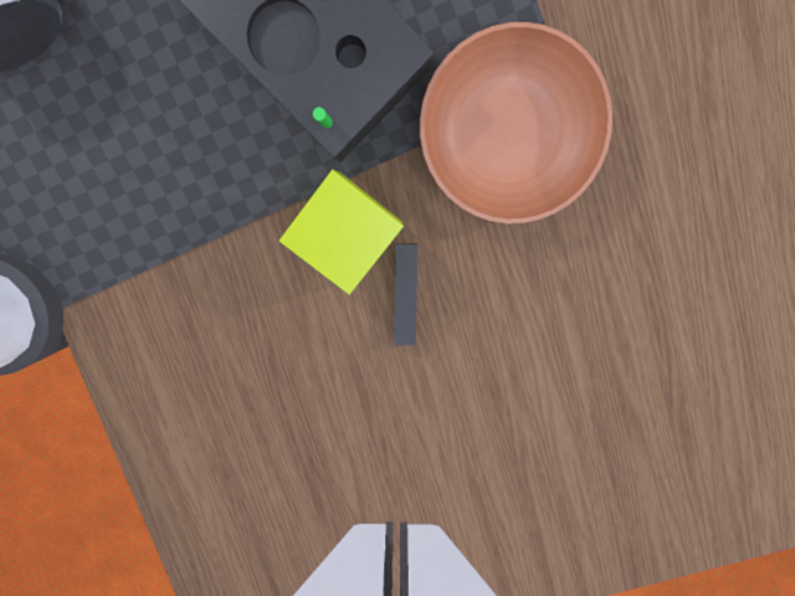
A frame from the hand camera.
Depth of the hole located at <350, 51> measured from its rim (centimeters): 2
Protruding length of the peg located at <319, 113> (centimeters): 4
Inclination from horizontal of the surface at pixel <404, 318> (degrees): 0
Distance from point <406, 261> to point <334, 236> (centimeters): 7
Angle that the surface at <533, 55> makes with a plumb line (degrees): 48
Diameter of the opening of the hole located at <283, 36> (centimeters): 4
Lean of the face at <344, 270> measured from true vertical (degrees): 90
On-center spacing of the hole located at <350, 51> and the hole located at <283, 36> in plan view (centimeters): 4
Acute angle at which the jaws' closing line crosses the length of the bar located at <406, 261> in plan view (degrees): 90
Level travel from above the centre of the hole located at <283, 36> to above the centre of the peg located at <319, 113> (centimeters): 6
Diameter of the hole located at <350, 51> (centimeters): 2
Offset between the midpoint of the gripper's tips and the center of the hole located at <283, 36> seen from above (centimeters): 16
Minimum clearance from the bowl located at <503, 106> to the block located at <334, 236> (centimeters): 4
